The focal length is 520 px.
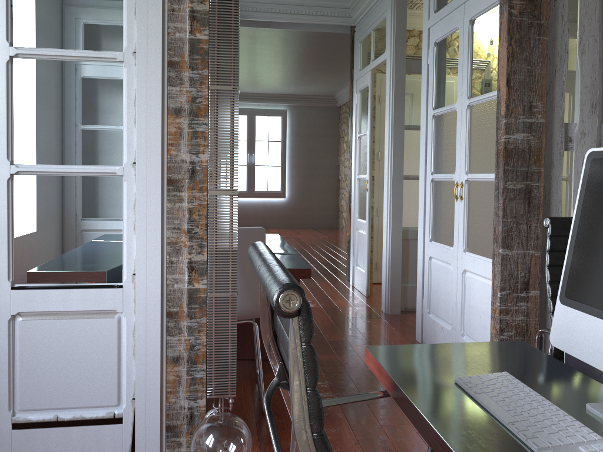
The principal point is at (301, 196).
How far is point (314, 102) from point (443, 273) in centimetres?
885

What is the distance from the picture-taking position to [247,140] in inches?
454

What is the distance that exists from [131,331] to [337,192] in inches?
398

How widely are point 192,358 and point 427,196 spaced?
2108 millimetres

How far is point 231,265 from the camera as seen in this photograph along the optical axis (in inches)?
79.4

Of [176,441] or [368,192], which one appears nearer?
[176,441]

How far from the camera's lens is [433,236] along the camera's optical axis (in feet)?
11.5

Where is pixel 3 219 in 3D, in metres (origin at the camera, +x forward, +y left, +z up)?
(1.92, 1.10, -0.08)

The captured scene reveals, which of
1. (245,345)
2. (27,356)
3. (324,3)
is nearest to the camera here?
(27,356)

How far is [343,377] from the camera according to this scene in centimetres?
301

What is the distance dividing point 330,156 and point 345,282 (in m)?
6.44

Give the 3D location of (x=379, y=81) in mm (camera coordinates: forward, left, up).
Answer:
(5619, -841, 1244)

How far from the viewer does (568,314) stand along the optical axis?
1.05 m

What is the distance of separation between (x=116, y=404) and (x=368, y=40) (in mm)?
4103

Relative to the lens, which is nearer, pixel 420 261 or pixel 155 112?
pixel 155 112

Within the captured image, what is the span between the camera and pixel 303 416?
0.61 m

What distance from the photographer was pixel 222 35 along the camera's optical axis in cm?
197

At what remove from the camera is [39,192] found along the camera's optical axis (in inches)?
76.9

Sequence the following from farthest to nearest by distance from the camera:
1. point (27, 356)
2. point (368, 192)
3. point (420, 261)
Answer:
point (368, 192)
point (420, 261)
point (27, 356)

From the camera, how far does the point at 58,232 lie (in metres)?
1.97

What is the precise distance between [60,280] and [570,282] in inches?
68.0

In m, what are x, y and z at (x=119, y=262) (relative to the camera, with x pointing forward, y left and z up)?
(2.01, 0.70, -0.25)
